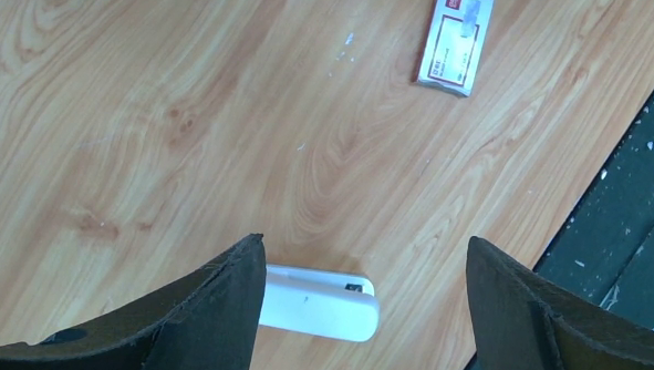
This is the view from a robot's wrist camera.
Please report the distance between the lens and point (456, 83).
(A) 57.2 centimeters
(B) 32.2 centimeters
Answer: (B) 32.2 centimeters
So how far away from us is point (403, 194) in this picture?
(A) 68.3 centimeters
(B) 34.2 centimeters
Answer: (B) 34.2 centimeters
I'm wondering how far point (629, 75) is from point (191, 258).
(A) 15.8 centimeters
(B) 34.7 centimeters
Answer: (B) 34.7 centimeters
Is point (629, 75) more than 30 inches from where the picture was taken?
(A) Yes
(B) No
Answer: (B) No
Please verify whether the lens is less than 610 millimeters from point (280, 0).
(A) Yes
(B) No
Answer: (A) Yes
